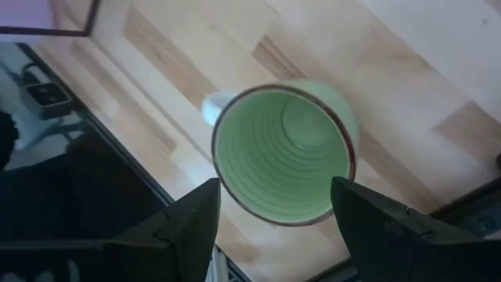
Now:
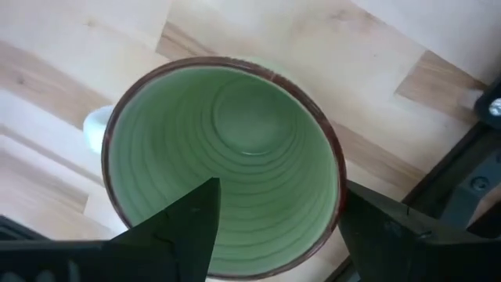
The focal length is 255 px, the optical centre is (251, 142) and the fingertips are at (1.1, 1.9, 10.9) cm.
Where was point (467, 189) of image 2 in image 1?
[475, 225]
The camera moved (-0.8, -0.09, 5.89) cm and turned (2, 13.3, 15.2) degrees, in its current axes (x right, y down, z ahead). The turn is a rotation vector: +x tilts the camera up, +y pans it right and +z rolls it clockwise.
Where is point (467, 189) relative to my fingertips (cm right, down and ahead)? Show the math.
In image 1: (475, 225)
Lens distortion: small
With the camera's turn undone = (475, 225) rotated by (-2, -13.3, -15.2) degrees = (400, 175)
Disparity in x = 400 - 467 = -67 px
Pixels from centre = 400 - 251 = 149 px
Depth = (focal length * move right - pixels from centre * move ahead) / disparity = (255 * (-0.8) - 149 * 5.89) / (-67) = (-204 - 877.61) / (-67) = -1081.61 / (-67) = 16.1 cm
Right of the camera ~ 13.9 cm
Down from the camera ~ 3.1 cm
From the fingertips = (right, down, depth) - fingertips = (13.9, 3.1, 16.1) - (1.1, 1.9, 10.9) = (12.8, 1.2, 5.2) cm
Between the fingers? no
